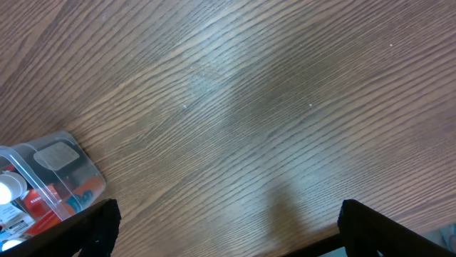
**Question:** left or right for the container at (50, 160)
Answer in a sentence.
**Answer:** With the gripper as reference, the container at (50, 160) sits to the left.

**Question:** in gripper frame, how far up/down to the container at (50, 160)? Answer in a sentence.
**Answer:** The up/down move of the end effector in its own frame that lines it up with the container at (50, 160) is 3.5 inches down.

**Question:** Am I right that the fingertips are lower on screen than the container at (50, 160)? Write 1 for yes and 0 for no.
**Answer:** 1.

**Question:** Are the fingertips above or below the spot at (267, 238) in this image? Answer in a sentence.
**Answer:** The fingertips appear above the spot at (267, 238) in the image.

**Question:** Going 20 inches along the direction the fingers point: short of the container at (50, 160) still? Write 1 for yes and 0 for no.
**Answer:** 0

